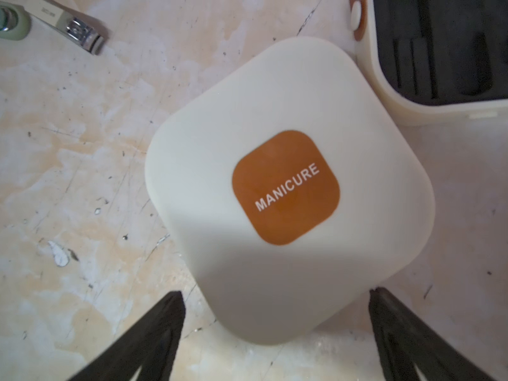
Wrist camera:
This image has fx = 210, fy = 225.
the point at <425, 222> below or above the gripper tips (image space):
above
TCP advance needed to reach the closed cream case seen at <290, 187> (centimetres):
2.2
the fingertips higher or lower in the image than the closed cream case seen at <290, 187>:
lower
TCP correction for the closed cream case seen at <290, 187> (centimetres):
right by 0.7 and up by 4.6
